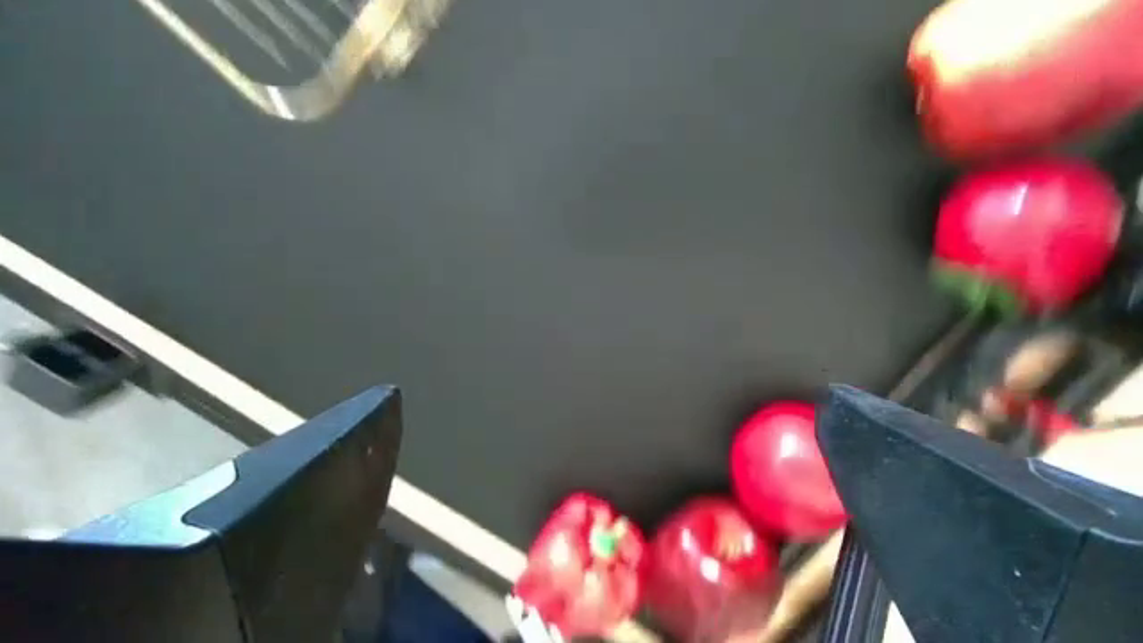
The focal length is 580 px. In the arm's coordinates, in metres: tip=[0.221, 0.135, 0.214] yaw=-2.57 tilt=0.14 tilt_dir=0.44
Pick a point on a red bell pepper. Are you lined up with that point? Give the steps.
Red bell pepper: pixel (581, 581)
Where the gripper would land: (649, 219)
Error right in the image ≈ -0.029 m
Error up in the image ≈ -0.212 m
Image right, in the arm's axes = (cos(yaw), sin(yaw)) = (cos(-2.57), sin(-2.57)) = (-0.841, -0.541)
Image up, in the arm's axes = (-sin(yaw), cos(yaw)) = (0.541, -0.841)
Move = error right * image right + error up * image up = -0.029 * (-0.841, -0.541) + (-0.212) * (0.541, -0.841) = (-0.090, 0.194) m
New position = tip + move = (0.221, 0.135) + (-0.090, 0.194) = (0.131, 0.329) m
Length of the move = sqrt((-0.090)^2 + 0.194^2) = 0.214 m
Lined up (within 0.02 m)? 0.214 >= 0.02, so no
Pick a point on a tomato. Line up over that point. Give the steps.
Tomato: pixel (779, 474)
Where the gripper would land: (649, 219)
Error right in the image ≈ 0.081 m
Error up in the image ≈ -0.137 m
Image right, in the arm's axes = (cos(yaw), sin(yaw)) = (cos(-2.57), sin(-2.57)) = (-0.841, -0.541)
Image up, in the arm's axes = (-sin(yaw), cos(yaw)) = (0.541, -0.841)
Move = error right * image right + error up * image up = 0.081 * (-0.841, -0.541) + (-0.137) * (0.541, -0.841) = (-0.142, 0.071) m
New position = tip + move = (0.221, 0.135) + (-0.142, 0.071) = (0.079, 0.206) m
Length of the move = sqrt((-0.142)^2 + 0.071^2) = 0.159 m
Lined up before the move (within 0.02 m)? 0.159 >= 0.02, so no
